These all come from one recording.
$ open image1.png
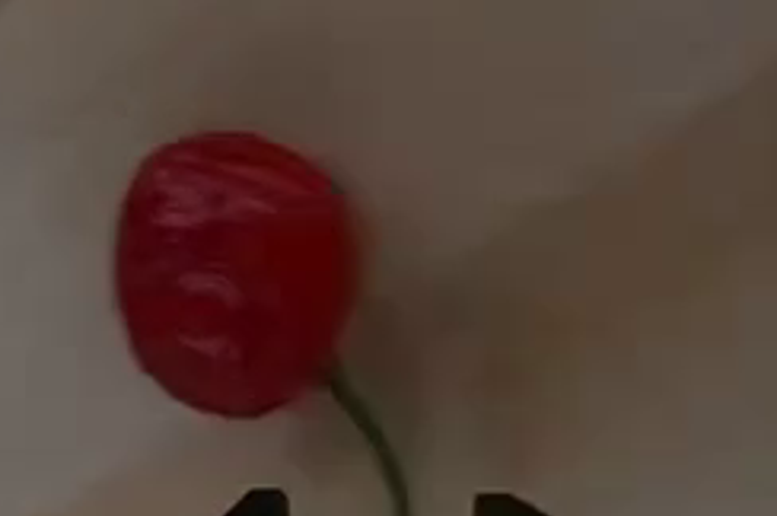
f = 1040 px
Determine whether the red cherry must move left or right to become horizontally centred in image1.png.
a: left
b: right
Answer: b
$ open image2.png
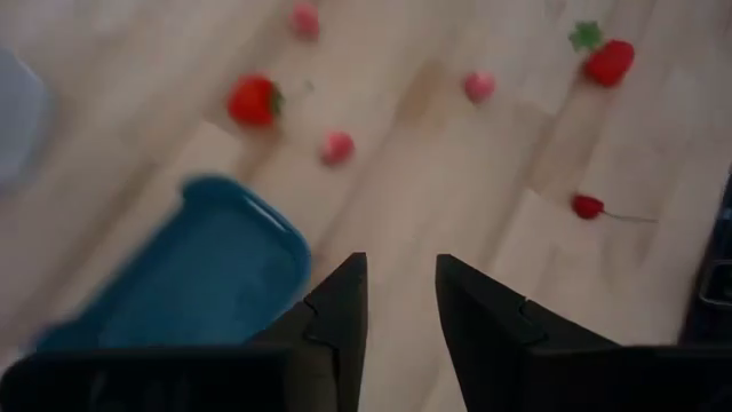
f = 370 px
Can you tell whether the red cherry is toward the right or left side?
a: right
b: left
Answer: a
